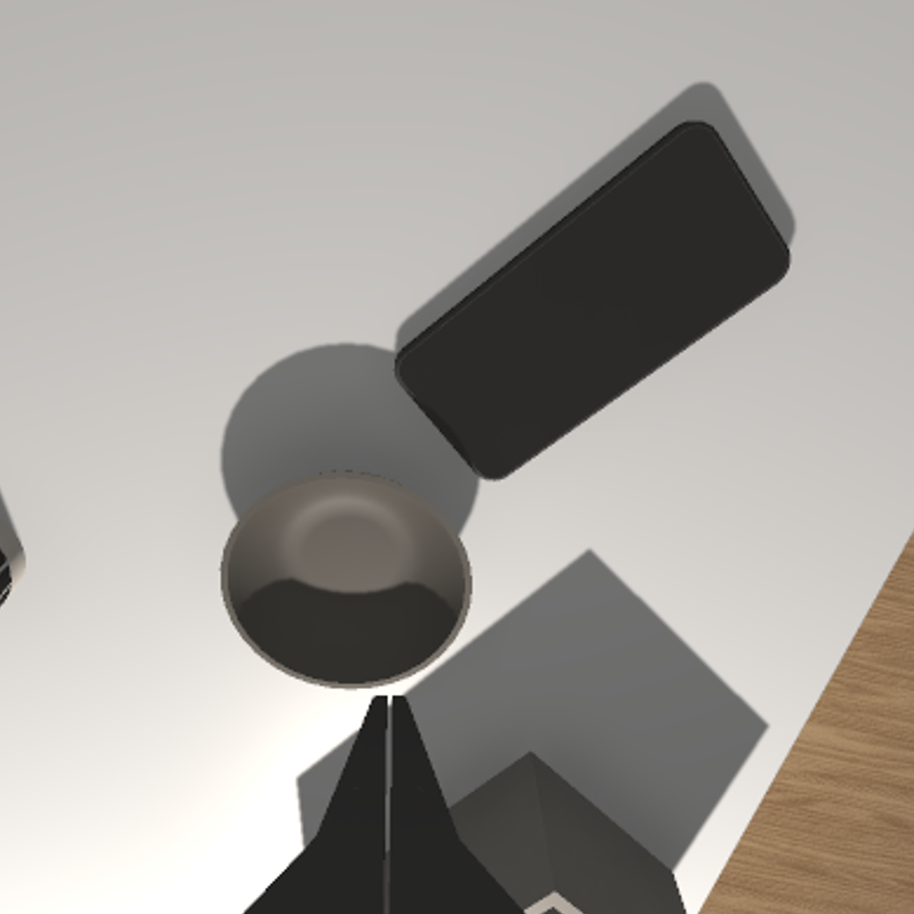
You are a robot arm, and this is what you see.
Relative to the gripper, is the phone on the left?

No

Does the extended centerline of the gripper come within 40 millimetres of the spot at pixel column 250, row 285?

No

In the wrist view, how should the gripper be shifted to sit in line with the spot at pixel column 550, row 358 (mm)?

Right: 61 millimetres / up: 0 millimetres

Does the bowl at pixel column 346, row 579 sit on the left-hand side of the gripper in this picture?

Yes

